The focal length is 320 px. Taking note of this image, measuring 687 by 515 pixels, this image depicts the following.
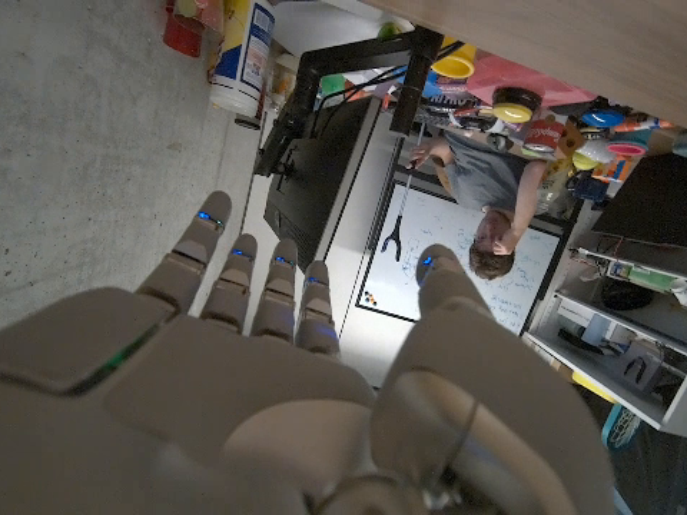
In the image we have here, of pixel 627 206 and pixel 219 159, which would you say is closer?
pixel 627 206

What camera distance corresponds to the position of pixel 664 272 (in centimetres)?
158.7

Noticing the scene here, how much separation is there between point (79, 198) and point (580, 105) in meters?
0.932

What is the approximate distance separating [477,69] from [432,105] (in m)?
0.265

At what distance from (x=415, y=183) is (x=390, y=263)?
1.568 ft

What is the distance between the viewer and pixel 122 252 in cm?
76.4

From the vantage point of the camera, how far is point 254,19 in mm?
660

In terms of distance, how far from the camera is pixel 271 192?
99.8 cm

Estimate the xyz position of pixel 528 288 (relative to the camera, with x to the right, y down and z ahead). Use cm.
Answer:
(121.0, 19.0, 212.1)

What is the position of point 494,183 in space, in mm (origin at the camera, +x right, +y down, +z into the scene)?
(666, -301, 1440)

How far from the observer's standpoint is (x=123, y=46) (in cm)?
60.8

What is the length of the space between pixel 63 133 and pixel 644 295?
2698 mm

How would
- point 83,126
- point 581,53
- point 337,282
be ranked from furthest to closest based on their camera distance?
point 337,282
point 83,126
point 581,53

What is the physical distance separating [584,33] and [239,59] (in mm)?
592

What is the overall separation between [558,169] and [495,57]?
0.564 meters

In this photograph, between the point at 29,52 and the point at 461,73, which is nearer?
the point at 29,52

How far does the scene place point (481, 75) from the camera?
1.974 ft

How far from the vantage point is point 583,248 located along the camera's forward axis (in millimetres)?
2075

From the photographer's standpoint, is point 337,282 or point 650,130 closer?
point 650,130

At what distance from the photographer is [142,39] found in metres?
0.652

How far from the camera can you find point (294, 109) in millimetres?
640

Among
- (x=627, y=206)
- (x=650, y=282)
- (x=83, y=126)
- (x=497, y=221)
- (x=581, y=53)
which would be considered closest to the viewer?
(x=581, y=53)

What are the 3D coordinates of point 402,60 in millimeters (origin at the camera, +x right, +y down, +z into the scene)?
(96, -297, 530)
